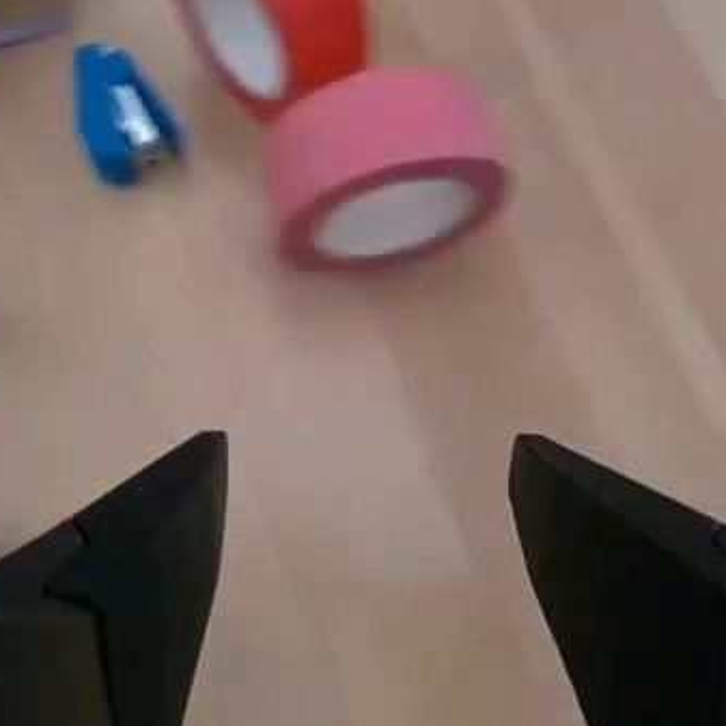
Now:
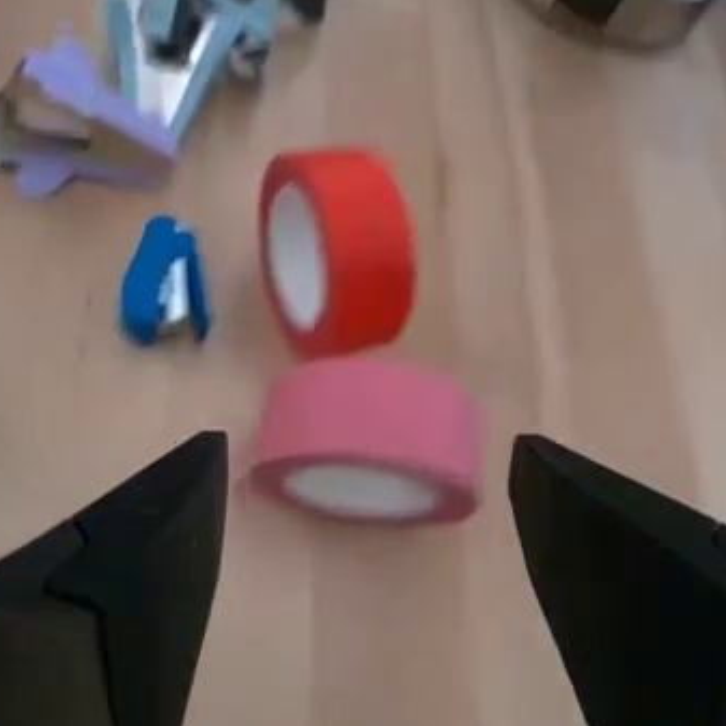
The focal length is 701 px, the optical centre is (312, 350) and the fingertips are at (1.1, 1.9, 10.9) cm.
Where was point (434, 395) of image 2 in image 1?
[427, 86]
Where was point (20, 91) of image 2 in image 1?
out of view
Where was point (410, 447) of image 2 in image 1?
[424, 146]
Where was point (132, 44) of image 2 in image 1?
out of view
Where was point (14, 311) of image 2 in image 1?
out of view
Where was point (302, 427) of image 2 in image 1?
[305, 173]
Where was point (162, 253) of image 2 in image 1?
[100, 80]
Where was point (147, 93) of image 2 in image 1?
out of view
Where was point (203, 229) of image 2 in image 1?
[132, 47]
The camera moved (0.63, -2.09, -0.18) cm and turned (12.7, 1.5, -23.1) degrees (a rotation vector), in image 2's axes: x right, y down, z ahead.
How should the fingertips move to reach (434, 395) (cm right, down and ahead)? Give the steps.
Match in image 1: (427, 86)
Lens distortion: small
Without the rotation = (427, 86) rotated by (-12.7, -1.5, 23.1) degrees = (463, 307)
Shift in y = 307 - 395 = -88 px
Pixels from centre = 307 - 350 = -43 px
Depth = (focal length * move down - pixels from centre * move ahead) / shift = (701 * (-2.09) - (-43) * (-0.18)) / (-88) = (-1465.09 - 7.74) / (-88) = -1472.83 / (-88) = 16.7 cm
Right of the camera = (x - centre x) * depth / focal length = (434 - 312) * 16.7 / 701 = 2.9 cm
Down from the camera = (y - centre y) * depth / focal length = (395 - 350) * 16.7 / 701 = 1.1 cm
From the fingertips = (right, down, depth) - fingertips = (2.9, 1.1, 16.7) - (1.1, 1.9, 10.9) = (1.8, -0.8, 5.8) cm
Is that point where the fingertips would close? no
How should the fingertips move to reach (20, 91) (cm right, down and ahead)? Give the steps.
Match in image 1: out of view, so can't triangulate
Depth ≈ 20.9 cm
Right of the camera = (x - centre x) * depth / focal length = (20 - 312) * 20.9 / 701 = -8.7 cm
Down from the camera = (y - centre y) * depth / focal length = (91 - 350) * 20.9 / 701 = -7.7 cm
From the fingertips = (right, down, depth) - fingertips = (-8.7, -7.7, 20.9) - (1.1, 1.9, 10.9) = (-9.8, -9.6, 10.0) cm
Is that point where the fingertips would close? no
